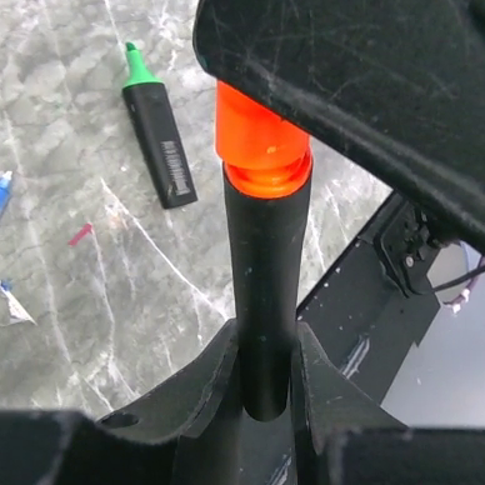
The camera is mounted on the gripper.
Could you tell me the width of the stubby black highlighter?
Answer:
About 23 mm
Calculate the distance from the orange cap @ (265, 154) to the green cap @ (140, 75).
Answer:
About 244 mm
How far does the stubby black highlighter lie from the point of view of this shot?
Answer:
About 283 mm
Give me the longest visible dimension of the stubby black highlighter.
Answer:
About 99 mm
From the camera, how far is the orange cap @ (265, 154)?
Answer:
About 77 mm
